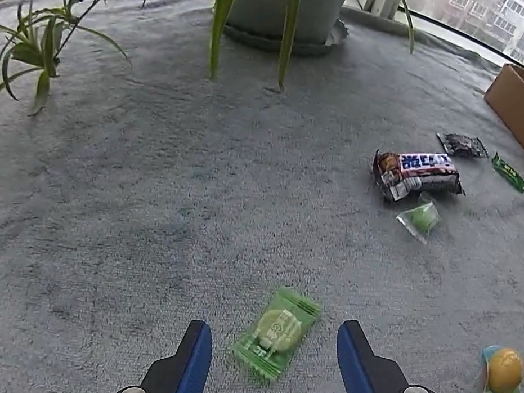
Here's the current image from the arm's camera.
Operator: Which is the more faraway one, the small dark packet at (401, 174) or the cardboard box at (520, 95)? Answer in a sentence.
Robot: I'd go with the cardboard box.
Operator: will need to grip the green candy packet at (267, 347), how wide is it
Use millimeters. Tell me briefly.
Robot: Something like 22 mm.
